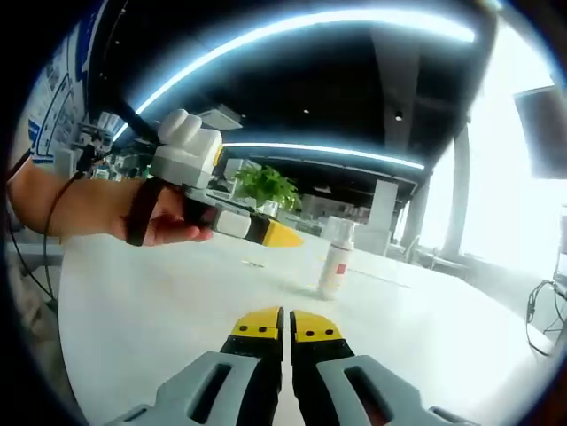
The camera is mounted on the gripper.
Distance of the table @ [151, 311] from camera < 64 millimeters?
No

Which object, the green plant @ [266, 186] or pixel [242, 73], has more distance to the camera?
pixel [242, 73]

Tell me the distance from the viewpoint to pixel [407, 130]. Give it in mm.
2384

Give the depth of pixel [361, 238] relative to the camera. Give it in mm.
1168

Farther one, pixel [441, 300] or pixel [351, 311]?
pixel [441, 300]

